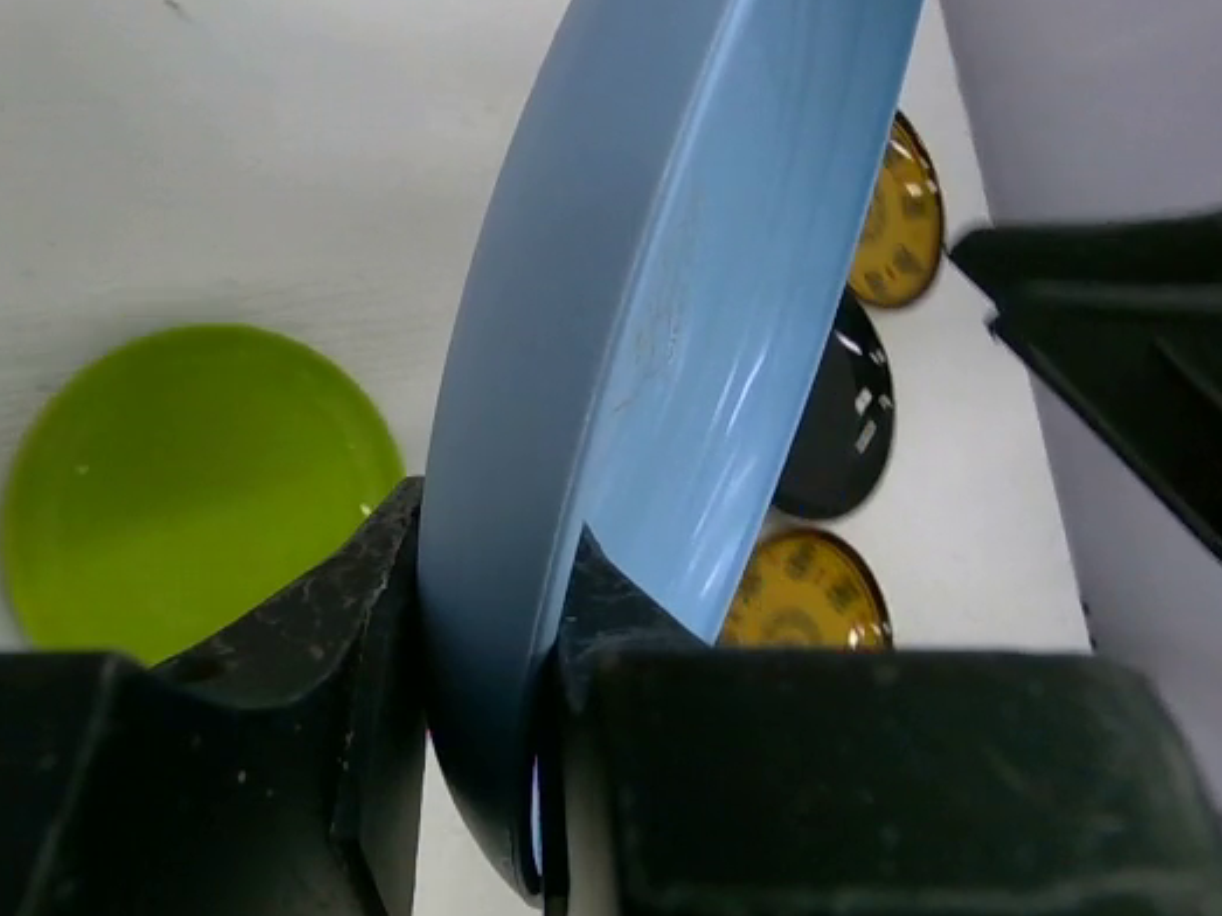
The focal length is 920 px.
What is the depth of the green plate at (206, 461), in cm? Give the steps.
Real size ≈ 14.2 cm
Opposite edges: (11, 593), (341, 372)
Size in the image = √((341 - 11)² + (593 - 372)²) = 397 px
Depth = focal length · real size / size in the image = 920 · 14.2 / 397 = 32.9 cm
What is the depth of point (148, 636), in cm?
32.9
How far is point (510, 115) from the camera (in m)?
0.459
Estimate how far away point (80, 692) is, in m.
0.034
